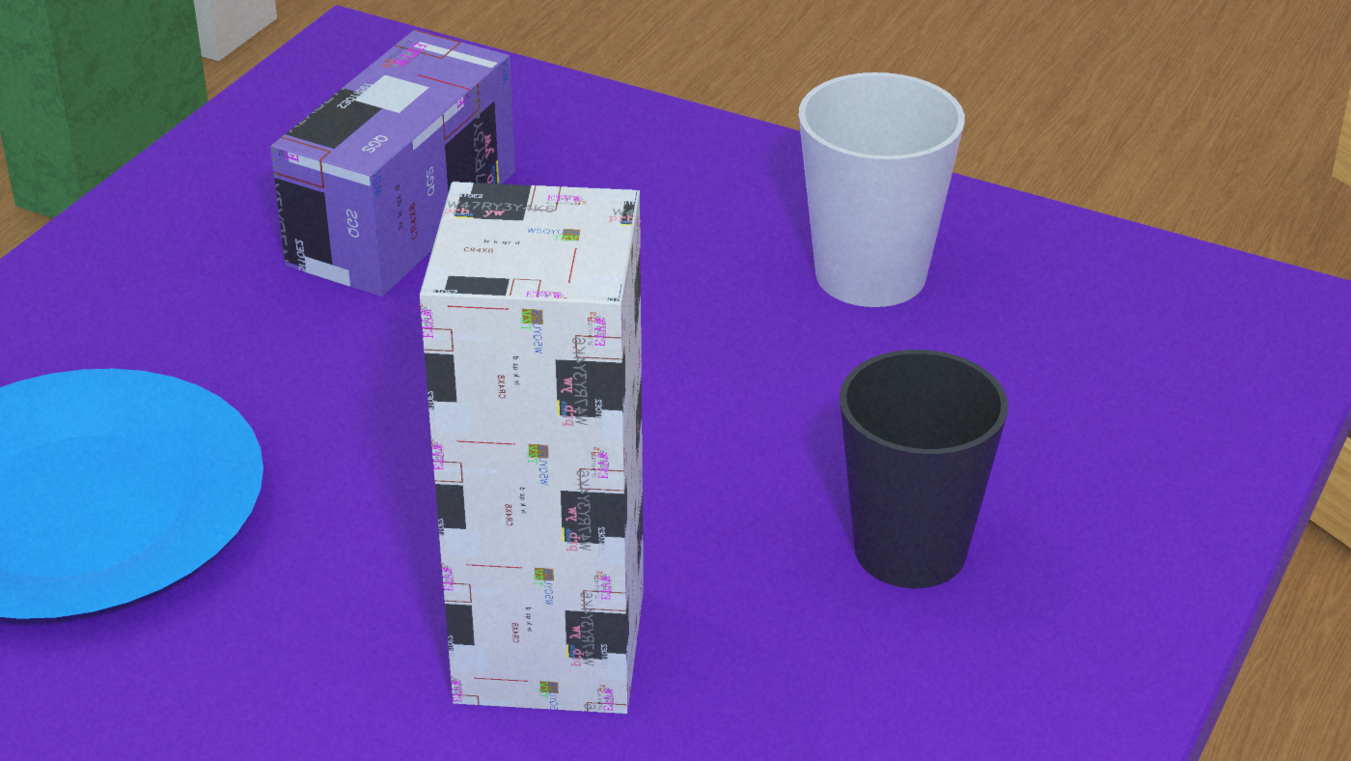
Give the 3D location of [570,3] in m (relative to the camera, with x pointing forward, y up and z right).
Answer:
(2.776, 0.457, -0.127)

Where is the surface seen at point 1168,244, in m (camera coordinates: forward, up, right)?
(1.190, 0.070, 0.256)

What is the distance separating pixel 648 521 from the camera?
40.08 inches

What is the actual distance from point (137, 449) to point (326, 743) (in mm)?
208

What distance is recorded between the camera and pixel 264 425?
1.071m

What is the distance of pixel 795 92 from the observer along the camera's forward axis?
2.612 metres

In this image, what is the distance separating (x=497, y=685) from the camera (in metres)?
0.920

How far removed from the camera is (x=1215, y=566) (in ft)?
3.266

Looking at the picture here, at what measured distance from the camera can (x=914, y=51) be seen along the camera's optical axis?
8.809 feet

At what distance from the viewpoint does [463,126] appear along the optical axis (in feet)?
3.858

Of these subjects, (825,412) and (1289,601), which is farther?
(1289,601)

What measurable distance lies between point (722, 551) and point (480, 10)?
185.3 centimetres

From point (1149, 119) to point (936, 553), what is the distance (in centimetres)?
169.2

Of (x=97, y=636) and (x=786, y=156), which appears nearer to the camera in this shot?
(x=97, y=636)

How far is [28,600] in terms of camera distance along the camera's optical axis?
95.9cm

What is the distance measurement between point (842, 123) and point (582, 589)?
358 millimetres

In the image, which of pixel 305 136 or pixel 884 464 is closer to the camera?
pixel 884 464
